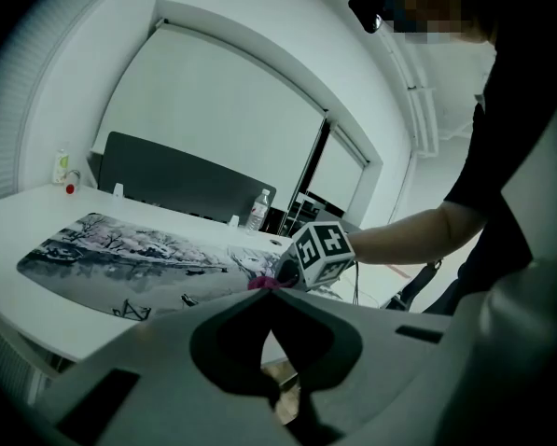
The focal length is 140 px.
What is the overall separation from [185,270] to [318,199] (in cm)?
121.8

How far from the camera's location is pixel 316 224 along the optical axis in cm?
21.7

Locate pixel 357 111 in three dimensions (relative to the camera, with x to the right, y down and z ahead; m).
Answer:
(0.660, -0.906, 0.894)

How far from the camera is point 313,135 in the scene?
0.94m

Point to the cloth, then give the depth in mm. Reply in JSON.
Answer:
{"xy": [261, 283], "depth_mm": 299}

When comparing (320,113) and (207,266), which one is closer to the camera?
(207,266)

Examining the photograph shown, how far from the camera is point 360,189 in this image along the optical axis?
4.824 feet

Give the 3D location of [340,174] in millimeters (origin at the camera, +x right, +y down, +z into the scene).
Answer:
(606, -478, 1287)

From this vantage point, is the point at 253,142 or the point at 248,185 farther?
the point at 253,142

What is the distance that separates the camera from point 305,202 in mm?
1206

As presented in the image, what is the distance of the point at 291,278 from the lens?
12.10 inches

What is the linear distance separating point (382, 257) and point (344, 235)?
0.333ft

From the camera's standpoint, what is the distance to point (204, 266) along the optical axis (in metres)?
0.32

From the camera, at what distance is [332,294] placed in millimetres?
437

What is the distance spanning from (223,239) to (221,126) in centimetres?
60.7

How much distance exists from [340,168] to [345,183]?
191 millimetres

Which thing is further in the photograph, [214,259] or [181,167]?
[181,167]

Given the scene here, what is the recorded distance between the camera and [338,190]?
1.35 metres
